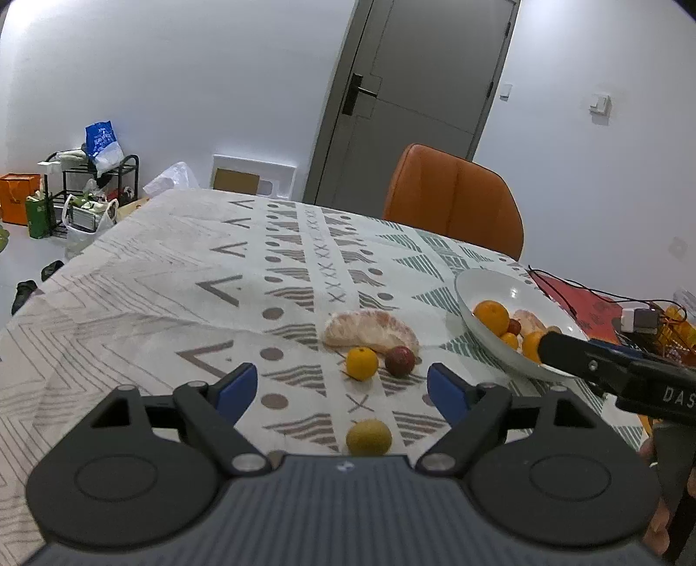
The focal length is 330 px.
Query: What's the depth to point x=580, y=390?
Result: 0.300m
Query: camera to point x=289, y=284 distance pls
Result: 0.316m
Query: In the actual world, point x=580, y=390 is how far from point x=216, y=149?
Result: 1.783m
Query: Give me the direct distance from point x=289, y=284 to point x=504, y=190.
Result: 0.820m
